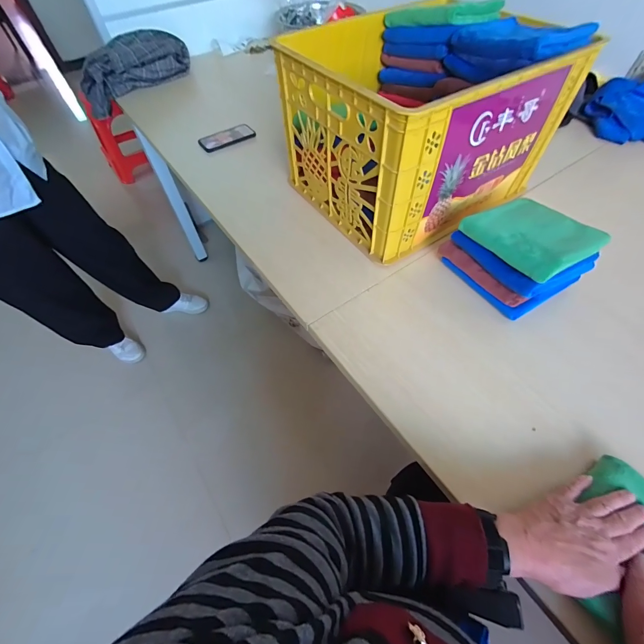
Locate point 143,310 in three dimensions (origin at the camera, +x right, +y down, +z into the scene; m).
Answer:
(-0.830, -0.052, 1.510)

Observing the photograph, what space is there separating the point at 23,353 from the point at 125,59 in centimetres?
138.7

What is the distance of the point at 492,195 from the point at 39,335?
197.4 cm

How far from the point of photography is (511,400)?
0.481 m

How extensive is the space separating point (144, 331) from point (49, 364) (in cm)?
51.9

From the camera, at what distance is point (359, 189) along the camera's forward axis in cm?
58.6

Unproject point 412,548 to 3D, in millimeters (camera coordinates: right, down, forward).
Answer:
(88, 218, 314)

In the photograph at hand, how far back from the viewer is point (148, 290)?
1.412m

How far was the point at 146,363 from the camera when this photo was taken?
1.682 m

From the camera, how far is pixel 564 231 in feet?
1.759

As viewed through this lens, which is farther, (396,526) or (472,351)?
(472,351)

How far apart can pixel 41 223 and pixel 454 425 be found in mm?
1183

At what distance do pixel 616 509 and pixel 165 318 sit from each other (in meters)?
1.636

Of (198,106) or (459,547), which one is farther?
(198,106)

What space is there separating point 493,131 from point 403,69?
13.88 inches

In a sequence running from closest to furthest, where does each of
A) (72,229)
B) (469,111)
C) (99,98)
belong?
1. (469,111)
2. (72,229)
3. (99,98)

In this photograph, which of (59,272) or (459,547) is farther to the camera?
(59,272)

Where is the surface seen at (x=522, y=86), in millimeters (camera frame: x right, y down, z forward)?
(320, -373, 509)

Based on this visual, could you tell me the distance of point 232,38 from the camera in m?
1.497

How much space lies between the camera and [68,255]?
1.055 metres

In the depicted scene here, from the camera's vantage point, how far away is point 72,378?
161.9 cm

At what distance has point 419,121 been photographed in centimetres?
44.9

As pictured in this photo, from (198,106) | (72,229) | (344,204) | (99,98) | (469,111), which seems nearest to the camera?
(469,111)
